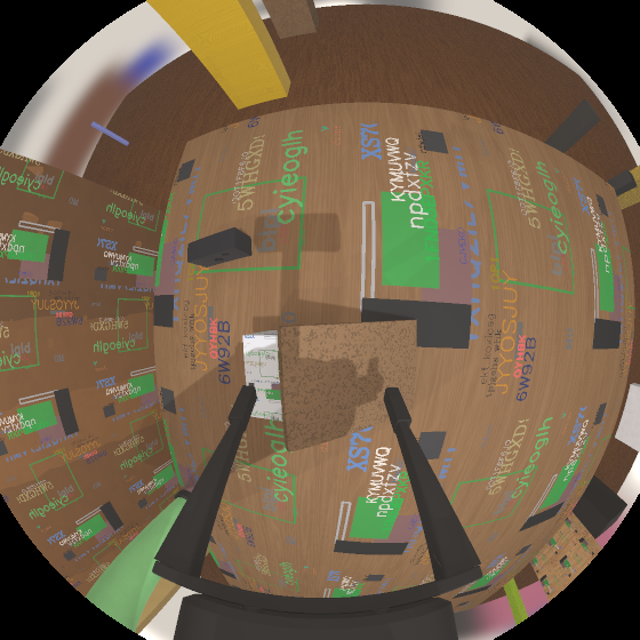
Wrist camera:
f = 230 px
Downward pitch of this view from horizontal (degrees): 79°
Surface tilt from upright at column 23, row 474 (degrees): 0°
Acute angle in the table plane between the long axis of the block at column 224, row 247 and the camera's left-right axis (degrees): 6°
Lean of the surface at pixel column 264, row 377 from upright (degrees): 90°
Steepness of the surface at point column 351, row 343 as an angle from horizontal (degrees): 39°
